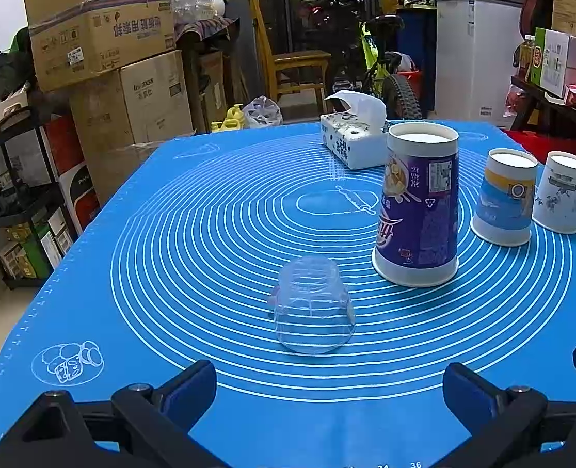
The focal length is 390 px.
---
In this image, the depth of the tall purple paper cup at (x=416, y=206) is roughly 0.280 m.
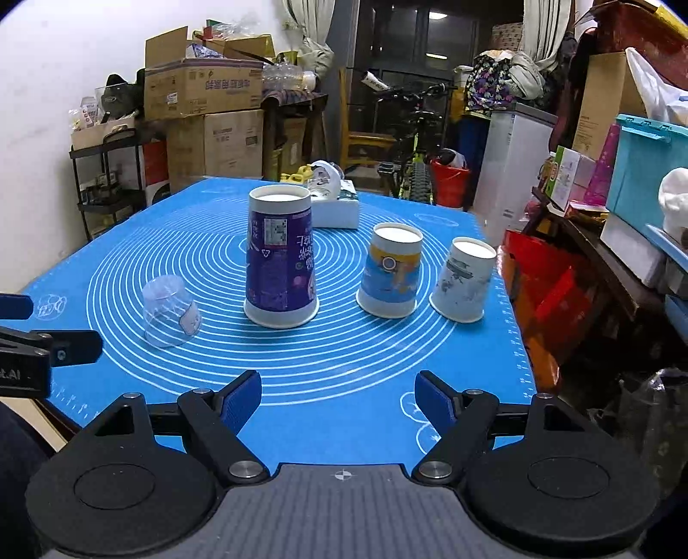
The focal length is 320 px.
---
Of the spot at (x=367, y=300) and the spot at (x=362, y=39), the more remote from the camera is the spot at (x=362, y=39).
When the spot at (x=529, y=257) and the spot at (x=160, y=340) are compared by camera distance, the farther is the spot at (x=529, y=257).
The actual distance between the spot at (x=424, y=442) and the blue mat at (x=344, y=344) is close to 0.120 m.
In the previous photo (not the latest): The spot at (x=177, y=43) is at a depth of 1.273 m.
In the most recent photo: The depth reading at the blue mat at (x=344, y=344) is 0.299 m.
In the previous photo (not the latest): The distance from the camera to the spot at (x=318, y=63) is 2.057 m.
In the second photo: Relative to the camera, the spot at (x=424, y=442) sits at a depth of 0.216 m.
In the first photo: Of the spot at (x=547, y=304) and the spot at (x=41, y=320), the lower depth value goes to the spot at (x=547, y=304).
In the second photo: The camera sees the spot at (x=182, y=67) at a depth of 0.777 m.
